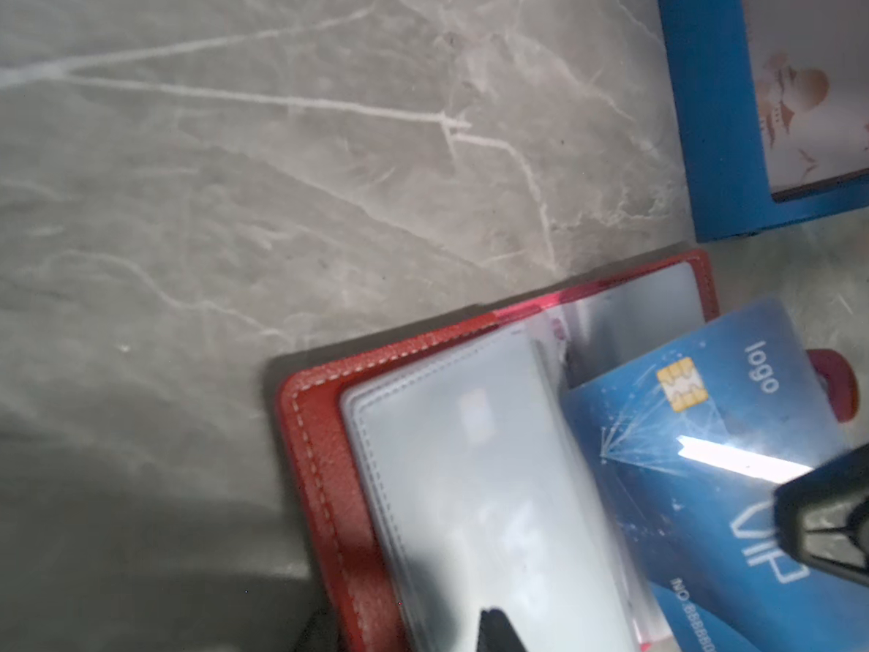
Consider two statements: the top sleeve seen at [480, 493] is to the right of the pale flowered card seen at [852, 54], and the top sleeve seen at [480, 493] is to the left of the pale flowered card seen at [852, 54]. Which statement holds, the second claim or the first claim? The second claim
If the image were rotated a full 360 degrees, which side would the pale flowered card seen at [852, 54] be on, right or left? Right
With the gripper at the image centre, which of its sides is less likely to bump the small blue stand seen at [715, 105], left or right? Left
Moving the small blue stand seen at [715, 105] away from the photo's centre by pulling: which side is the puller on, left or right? Right
